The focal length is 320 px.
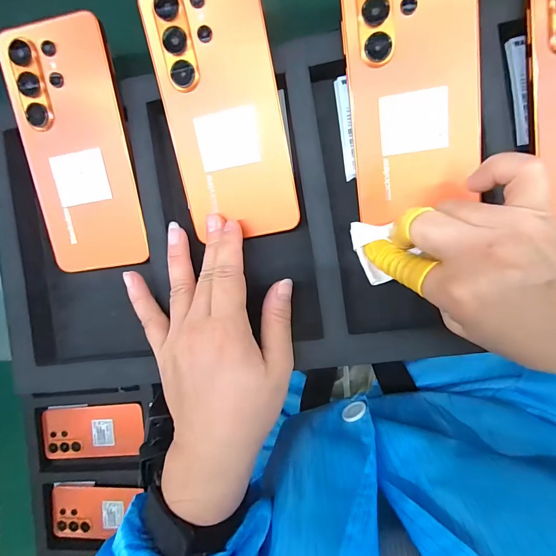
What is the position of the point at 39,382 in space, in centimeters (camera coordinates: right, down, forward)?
(-25.8, 11.2, 35.3)

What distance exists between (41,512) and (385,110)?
726 mm

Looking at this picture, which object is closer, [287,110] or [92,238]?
[287,110]

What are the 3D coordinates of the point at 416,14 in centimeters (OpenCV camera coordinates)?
(8.3, -15.8, 18.9)

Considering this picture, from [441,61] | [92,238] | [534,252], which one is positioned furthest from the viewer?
[92,238]

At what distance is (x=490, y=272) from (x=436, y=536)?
12.3 centimetres

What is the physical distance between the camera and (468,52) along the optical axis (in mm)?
190

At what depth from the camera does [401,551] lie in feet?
0.54

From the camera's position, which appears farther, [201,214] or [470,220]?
[201,214]

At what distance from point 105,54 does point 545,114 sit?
28.4 cm

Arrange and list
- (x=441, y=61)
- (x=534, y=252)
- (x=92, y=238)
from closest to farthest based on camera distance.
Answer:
(x=534, y=252) < (x=441, y=61) < (x=92, y=238)

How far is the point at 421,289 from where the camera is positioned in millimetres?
179

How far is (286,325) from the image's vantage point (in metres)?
0.21

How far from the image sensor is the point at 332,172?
23.1cm

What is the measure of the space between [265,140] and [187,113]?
5.5 cm

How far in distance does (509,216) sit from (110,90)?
10.00 inches

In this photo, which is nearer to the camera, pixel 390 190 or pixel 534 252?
pixel 534 252

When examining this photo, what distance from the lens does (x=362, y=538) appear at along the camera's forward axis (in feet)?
0.51

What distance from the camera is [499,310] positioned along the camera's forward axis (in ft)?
0.50

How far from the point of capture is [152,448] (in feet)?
0.76

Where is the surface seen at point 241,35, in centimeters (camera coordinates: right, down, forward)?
(-2.4, -15.5, 19.9)

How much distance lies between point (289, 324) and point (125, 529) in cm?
15.7

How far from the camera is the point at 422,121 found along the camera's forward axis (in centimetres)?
20.3
